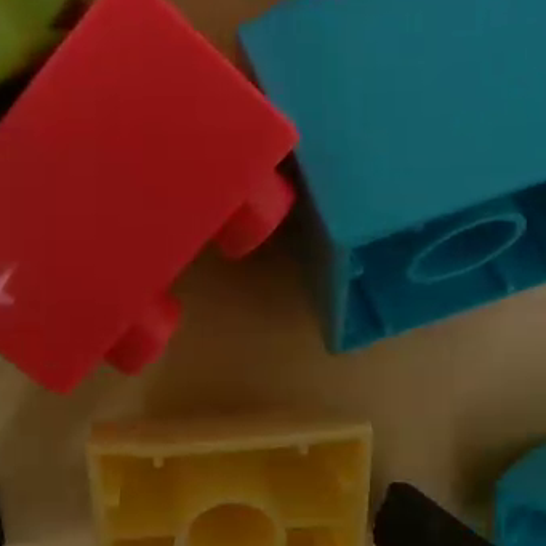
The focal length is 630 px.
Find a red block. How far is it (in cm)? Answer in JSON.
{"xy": [106, 183], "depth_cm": 5.2}
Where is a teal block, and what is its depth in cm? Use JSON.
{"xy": [449, 95], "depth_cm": 5.8}
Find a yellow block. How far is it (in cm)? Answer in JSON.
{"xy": [232, 541], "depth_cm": 7.9}
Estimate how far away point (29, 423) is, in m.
0.093
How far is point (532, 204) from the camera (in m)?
0.074
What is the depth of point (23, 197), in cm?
5.2
